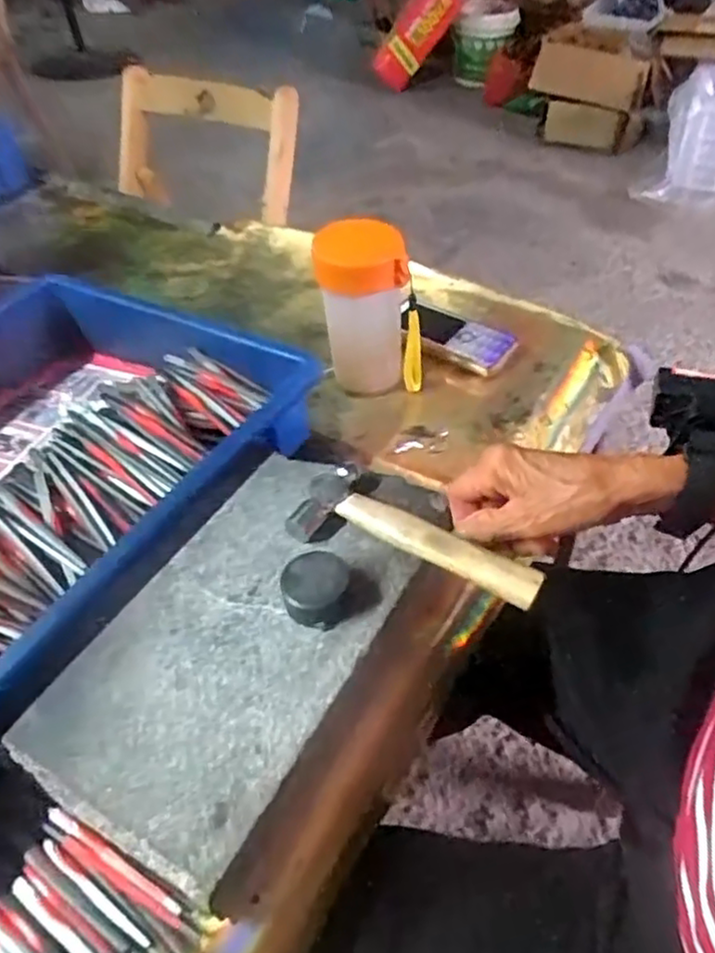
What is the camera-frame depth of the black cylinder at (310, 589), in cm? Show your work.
Edges: (316, 550), (316, 628)
Actual size across the line of sight ≈ 4.3 cm
Apparent size = 628 − 550 = 78 px
Focal length ≈ 680 px
Depth = focal length × actual size ÷ apparent size = 680 × 4.3 ÷ 78 = 37.5 cm
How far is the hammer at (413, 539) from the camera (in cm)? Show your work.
Edges: (310, 481), (537, 595)
Actual size across the line of sight ≈ 14.9 cm
Apparent size = √((537 − 310)² + (595 − 481)²) = 254 px
Depth = focal length × actual size ÷ apparent size = 680 × 14.9 ÷ 254 = 39.9 cm
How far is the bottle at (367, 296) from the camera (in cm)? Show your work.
Edges: (351, 217), (386, 393)
Actual size across the line of sight ≈ 14.4 cm
Apparent size = √((386 − 351)² + (393 − 217)²) = 179 px
Depth = focal length × actual size ÷ apparent size = 680 × 14.4 ÷ 179 = 54.7 cm
